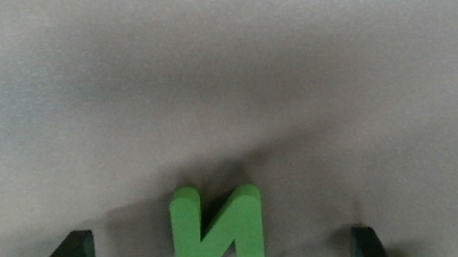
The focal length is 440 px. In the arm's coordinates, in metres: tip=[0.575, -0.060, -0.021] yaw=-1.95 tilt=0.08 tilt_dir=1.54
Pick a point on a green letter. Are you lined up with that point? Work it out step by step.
Green letter: pixel (239, 222)
Spot straight below the gripper: (223, 237)
Gap right in the picture: about 0.009 m
Gap up in the picture: about 0.016 m
Picture right, in the arm's axes = (cos(yaw), sin(yaw)) = (cos(-1.95), sin(-1.95)) = (-0.370, -0.929)
Picture up, in the arm's axes = (-sin(yaw), cos(yaw)) = (0.929, -0.370)
Move = gap right * picture right + gap up * picture up = 0.009 * (-0.370, -0.929) + 0.016 * (0.929, -0.370) = (0.012, -0.014) m
New position = tip + move = (0.575, -0.060) + (0.012, -0.014) = (0.587, -0.074) m
Length of the move = sqrt(0.012^2 + (-0.014)^2) = 0.018 m
Lined up (within 0.02 m)? 0.018 < 0.02, so yes
